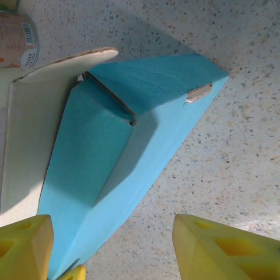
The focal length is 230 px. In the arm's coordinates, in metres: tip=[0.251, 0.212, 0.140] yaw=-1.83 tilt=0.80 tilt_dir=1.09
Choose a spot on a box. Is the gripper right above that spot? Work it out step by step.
Box: pixel (115, 146)
Going straight down, the gripper lands at: (228, 150)
Offset right in the image ~ 0.001 m
Offset up in the image ~ 0.035 m
Image right, in the arm's axes = (cos(yaw), sin(yaw)) = (cos(-1.83), sin(-1.83)) = (-0.256, -0.967)
Image up, in the arm's axes = (-sin(yaw), cos(yaw)) = (0.967, -0.256)
Move = offset right * image right + offset up * image up = 0.001 * (-0.256, -0.967) + 0.035 * (0.967, -0.256) = (0.034, -0.010) m
Target = tip + move = (0.251, 0.212) + (0.034, -0.010) = (0.285, 0.202) m
Length of the move = sqrt(0.034**2 + (-0.010)**2) = 0.035 m
Lined up (within 0.02 m)? 0.035 >= 0.02, so no
